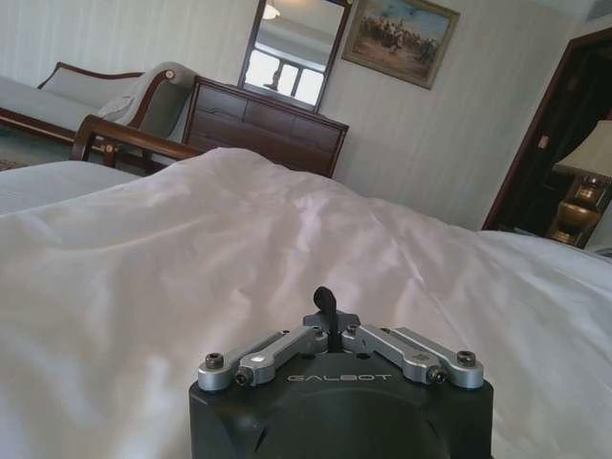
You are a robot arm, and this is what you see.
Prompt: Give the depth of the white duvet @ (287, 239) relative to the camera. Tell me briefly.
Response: The camera sees the white duvet @ (287, 239) at a depth of 57 cm.

